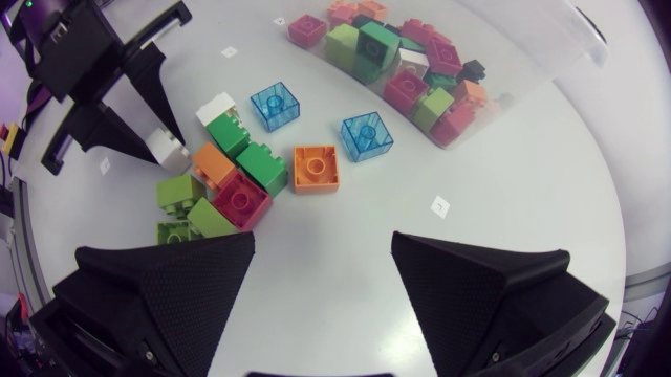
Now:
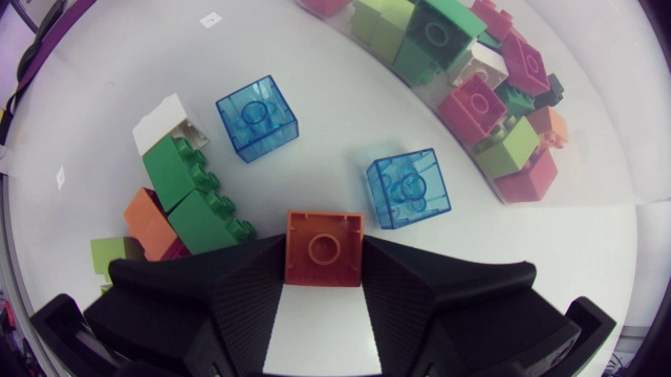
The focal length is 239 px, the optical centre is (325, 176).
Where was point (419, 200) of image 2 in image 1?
[372, 139]
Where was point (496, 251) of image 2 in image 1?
[442, 180]
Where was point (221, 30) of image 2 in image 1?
[239, 58]
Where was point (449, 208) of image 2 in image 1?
[392, 141]
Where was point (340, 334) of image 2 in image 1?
[338, 236]
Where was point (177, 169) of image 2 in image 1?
[232, 129]
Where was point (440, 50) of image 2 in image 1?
[376, 58]
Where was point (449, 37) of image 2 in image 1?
[378, 49]
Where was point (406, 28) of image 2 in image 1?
[356, 48]
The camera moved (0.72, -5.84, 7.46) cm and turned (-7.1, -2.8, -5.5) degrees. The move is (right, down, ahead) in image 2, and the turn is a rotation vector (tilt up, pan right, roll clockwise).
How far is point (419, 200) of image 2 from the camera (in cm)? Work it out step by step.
Same point in image 1: (372, 139)
Lens distortion: small
Corrected for the turn = (372, 139) rotated by (7.1, 2.8, 5.5) degrees = (391, 113)
Parallax in y = 113 - 200 = -87 px
Pixels from centre = 113 - 176 = -63 px
Depth = (focal length * move down - pixels from centre * move ahead) / parallax = (239 * (-5.84) - (-63) * 7.46) / (-87) = (-1395.76 - (-469.98)) / (-87) = -925.78 / (-87) = 10.6 cm
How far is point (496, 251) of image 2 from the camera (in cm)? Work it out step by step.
Same point in image 1: (442, 180)
Lens distortion: too large to triangulate
Depth ≈ 11.9 cm
